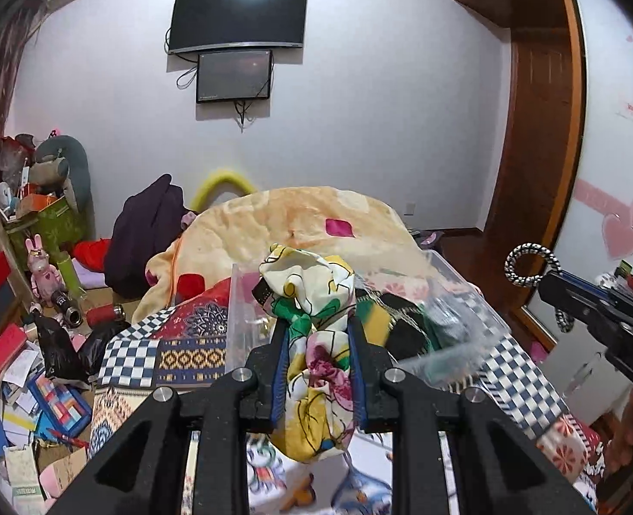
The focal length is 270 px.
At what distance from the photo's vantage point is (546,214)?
140.9cm

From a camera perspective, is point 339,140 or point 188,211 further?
point 339,140

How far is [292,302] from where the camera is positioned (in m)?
0.12

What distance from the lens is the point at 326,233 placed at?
749 mm

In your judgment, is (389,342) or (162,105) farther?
(162,105)

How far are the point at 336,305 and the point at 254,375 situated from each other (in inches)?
1.96

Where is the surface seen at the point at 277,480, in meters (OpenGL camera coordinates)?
(-0.032, -0.179, -0.155)

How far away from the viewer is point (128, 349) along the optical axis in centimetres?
25.3

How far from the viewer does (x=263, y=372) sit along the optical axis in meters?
0.09

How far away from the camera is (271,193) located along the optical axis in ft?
2.71

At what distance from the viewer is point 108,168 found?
3.823 ft

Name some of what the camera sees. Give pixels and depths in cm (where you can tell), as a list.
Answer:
- clear plastic box (241, 307)
- floor (497, 275): 165.6 cm
- bunched floral cloth (310, 281): 12.3 cm
- peach blanket (303, 221): 77.5 cm
- patterned quilt (191, 359): 25.9 cm

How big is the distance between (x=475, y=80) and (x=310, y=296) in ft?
7.51

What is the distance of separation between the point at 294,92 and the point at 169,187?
0.90m

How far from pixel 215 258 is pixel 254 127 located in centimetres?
100.9

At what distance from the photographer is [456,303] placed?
26.9 cm

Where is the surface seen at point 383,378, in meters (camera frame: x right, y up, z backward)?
(0.021, -0.038, -0.076)

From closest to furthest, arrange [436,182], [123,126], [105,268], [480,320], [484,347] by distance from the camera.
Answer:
[484,347], [480,320], [105,268], [123,126], [436,182]
